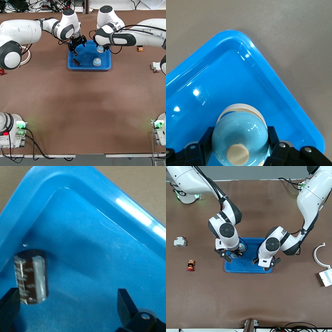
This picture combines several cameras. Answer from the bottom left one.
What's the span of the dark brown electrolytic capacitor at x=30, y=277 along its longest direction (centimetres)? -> Roughly 5.0 centimetres
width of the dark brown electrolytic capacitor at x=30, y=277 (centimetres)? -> Roughly 2.6 centimetres
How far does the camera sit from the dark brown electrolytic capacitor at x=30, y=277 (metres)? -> Roughly 0.146 metres
